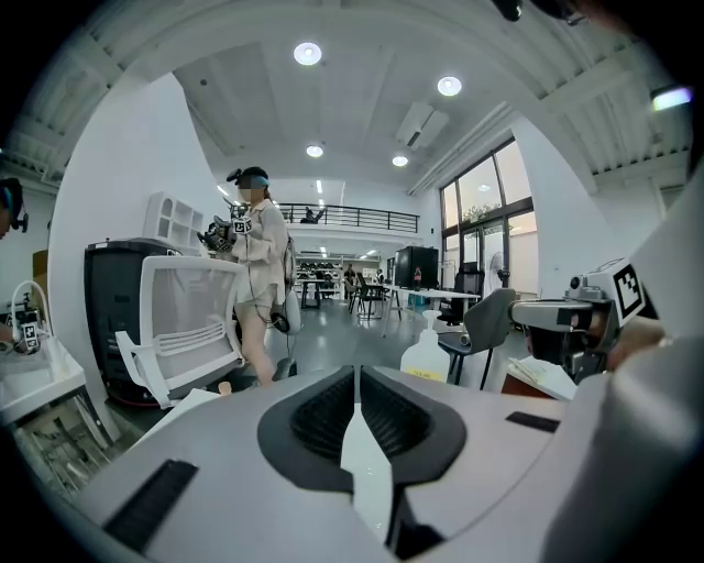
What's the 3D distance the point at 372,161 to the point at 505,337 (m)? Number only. 6.41
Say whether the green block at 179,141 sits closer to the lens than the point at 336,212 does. not found
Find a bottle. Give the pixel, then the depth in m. 428,355, 0.30 metres
